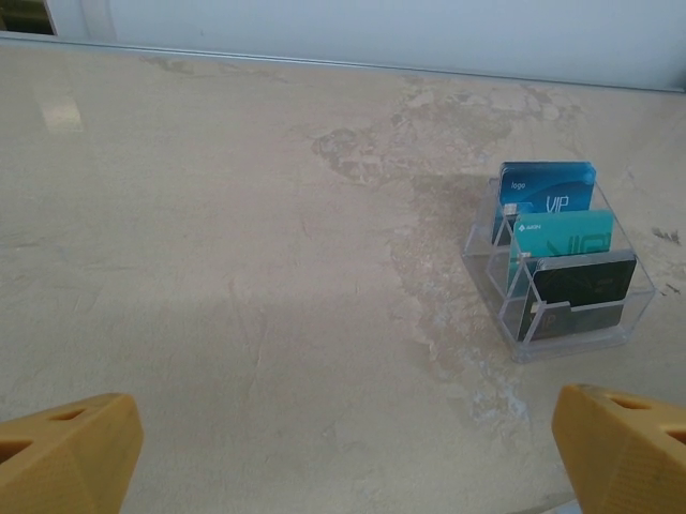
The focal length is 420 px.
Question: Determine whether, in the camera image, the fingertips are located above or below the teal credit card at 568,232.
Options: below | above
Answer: below

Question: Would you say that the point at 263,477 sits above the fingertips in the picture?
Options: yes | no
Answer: no

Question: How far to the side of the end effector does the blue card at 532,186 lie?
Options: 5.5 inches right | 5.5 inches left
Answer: 5.5 inches right

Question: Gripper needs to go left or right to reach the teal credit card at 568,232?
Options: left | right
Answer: right

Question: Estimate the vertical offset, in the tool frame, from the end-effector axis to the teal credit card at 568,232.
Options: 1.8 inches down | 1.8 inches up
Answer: 1.8 inches down

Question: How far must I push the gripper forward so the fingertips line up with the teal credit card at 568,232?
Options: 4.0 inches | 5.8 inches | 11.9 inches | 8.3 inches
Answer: 8.3 inches

